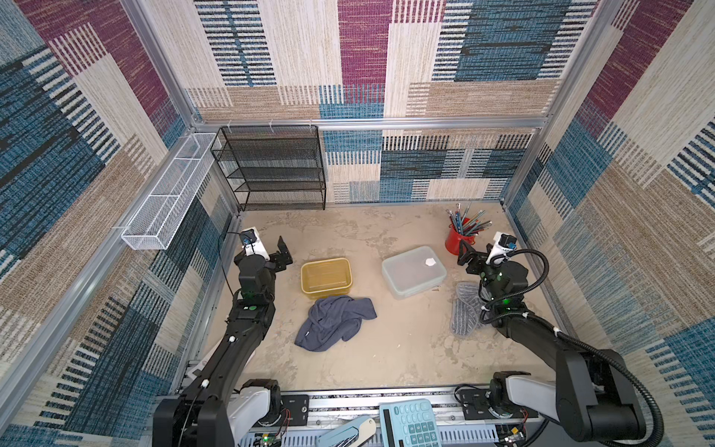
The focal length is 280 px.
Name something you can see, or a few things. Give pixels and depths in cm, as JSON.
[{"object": "dark blue cloth", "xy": [328, 320], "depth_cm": 86.1}, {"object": "black mesh shelf rack", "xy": [263, 167], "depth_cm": 111.3}, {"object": "teal calculator", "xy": [401, 420], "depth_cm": 71.5}]
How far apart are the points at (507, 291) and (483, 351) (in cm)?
28.7
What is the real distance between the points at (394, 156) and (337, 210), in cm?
33.0
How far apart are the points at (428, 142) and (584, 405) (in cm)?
86.8
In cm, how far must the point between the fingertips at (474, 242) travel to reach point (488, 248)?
4.9
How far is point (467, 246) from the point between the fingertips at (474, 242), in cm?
8.4
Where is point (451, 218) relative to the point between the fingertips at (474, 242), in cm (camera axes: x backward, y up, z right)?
-12.9, 7.7, -3.0
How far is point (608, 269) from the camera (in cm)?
75.8
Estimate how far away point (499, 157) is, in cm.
109.8
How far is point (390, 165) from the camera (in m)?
1.13
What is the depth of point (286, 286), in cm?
100.3
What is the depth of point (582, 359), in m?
0.44
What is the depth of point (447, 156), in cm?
109.8
